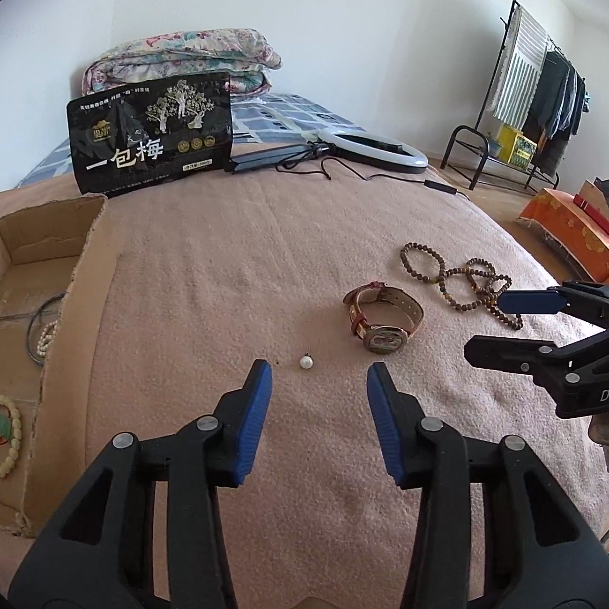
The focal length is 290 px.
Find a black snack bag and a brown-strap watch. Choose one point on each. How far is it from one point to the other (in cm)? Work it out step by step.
Black snack bag: at (150, 132), depth ≈ 29.6 cm
Brown-strap watch: at (379, 339), depth ≈ 20.5 cm
Difference across the image ≈ 36.8 cm
Depth difference = 29.6 - 20.5 = 9.1 cm
Straight-line distance = √(difference across the image² + depth difference²) = √(36.8² + 9.1²) = 37.9 cm
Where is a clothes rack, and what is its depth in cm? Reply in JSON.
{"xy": [483, 151], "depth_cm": 146.0}
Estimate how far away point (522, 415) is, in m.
0.184
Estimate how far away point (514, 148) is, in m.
1.572
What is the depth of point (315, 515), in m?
0.124
